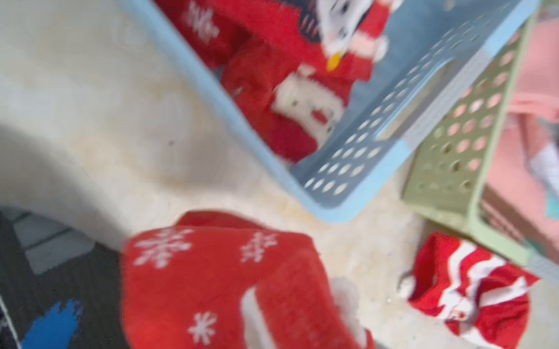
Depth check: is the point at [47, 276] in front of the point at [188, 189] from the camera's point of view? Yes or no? Yes.
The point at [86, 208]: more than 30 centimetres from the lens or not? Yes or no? No.
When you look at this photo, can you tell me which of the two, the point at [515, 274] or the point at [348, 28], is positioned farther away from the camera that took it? The point at [515, 274].
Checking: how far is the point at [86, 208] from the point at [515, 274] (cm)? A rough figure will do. Approx. 33 centimetres.
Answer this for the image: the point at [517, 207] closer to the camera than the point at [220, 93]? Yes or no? No.
